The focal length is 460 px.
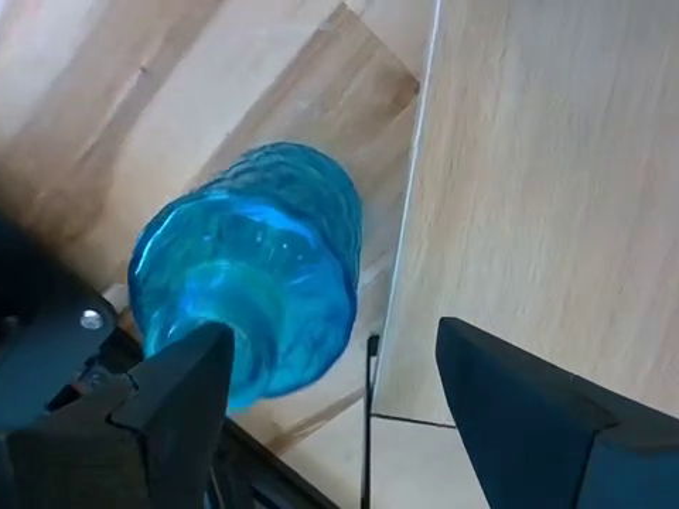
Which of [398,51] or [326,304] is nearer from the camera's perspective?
[326,304]

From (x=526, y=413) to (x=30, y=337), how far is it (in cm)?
22.0

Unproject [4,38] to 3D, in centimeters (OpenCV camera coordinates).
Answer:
(-13.9, -9.0, 17.8)

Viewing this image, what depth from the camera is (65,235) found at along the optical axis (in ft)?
0.691

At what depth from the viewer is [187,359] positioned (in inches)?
3.04

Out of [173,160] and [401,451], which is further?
[401,451]

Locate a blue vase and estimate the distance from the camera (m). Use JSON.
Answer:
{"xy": [255, 276], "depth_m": 0.106}

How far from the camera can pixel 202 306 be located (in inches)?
3.95

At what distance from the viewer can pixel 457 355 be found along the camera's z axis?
9.5 cm

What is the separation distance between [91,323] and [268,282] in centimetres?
13.5

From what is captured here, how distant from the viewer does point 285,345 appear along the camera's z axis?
0.113 m

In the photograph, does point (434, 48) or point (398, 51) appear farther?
point (398, 51)

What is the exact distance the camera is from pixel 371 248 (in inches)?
8.04

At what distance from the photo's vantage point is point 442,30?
15.1 cm

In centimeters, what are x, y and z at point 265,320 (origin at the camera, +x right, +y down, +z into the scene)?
(-1.7, 1.5, 10.4)

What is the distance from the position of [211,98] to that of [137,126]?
3.6 cm

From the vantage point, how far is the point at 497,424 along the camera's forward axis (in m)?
0.082

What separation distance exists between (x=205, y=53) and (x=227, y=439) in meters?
0.189
